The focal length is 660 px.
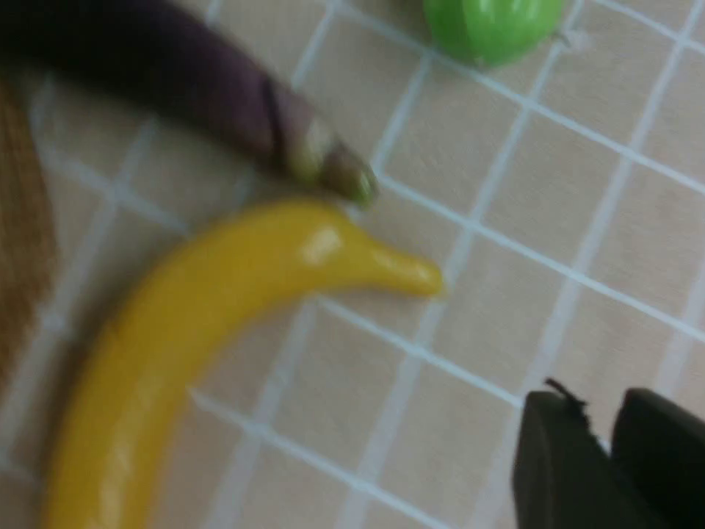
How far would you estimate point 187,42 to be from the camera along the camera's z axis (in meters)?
0.219

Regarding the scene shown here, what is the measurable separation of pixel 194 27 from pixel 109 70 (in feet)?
0.108

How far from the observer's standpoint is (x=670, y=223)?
0.795 ft

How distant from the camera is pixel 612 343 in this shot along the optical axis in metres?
0.233

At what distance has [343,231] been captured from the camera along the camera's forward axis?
213mm

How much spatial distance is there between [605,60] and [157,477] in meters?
0.218

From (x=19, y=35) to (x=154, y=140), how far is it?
54 mm

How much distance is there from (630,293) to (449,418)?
3.06 inches

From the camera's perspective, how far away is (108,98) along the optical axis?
0.238 m

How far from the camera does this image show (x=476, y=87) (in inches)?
9.84

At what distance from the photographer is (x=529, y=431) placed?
0.106 meters

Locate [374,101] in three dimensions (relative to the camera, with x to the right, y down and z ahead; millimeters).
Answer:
(8, -60, 247)

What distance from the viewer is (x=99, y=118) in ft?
0.786

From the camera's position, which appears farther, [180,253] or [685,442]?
[180,253]

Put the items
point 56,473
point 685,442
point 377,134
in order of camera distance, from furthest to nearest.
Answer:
point 377,134 > point 56,473 > point 685,442

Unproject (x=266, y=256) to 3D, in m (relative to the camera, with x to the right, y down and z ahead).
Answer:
(-0.027, -0.003, 0.207)

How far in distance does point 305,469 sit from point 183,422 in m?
0.044

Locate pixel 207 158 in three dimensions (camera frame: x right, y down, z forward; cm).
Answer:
(-5.3, -3.9, 24.0)

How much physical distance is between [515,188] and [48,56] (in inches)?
6.67

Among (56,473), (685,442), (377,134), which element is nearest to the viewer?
(685,442)

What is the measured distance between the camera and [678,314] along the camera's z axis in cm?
23.6

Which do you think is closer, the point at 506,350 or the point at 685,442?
the point at 685,442

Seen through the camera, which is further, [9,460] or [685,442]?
[9,460]
